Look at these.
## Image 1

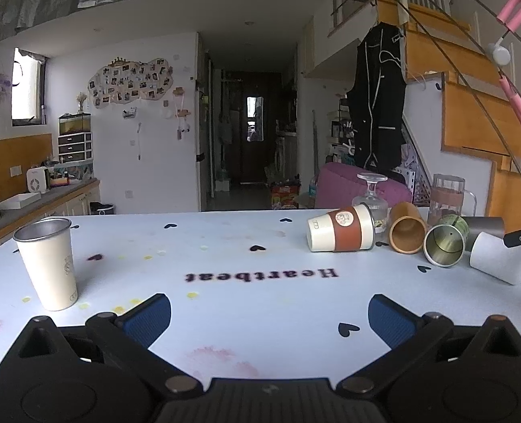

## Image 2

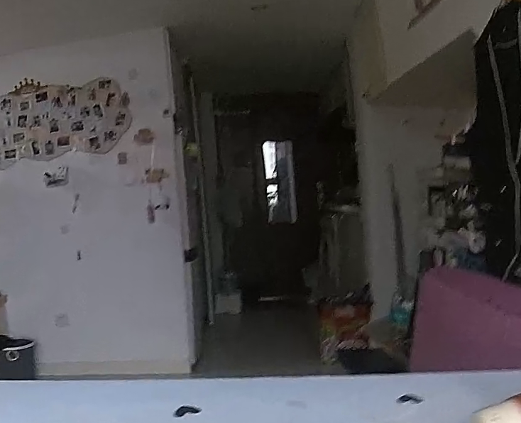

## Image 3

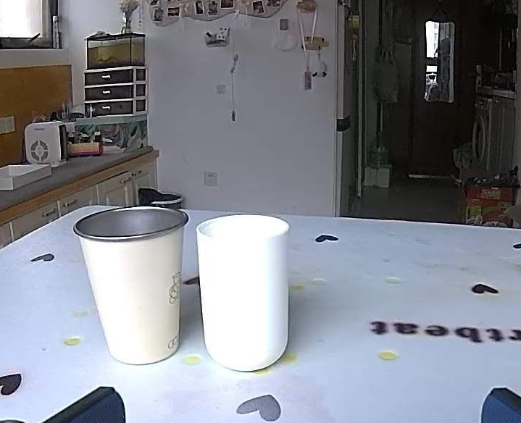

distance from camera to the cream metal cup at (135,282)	14 inches
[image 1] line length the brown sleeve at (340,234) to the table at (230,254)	7 inches
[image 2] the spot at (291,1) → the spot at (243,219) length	94 inches
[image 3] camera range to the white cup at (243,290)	14 inches
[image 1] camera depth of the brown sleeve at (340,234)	18 inches
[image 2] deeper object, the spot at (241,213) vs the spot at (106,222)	the spot at (241,213)
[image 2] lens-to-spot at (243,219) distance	179 inches
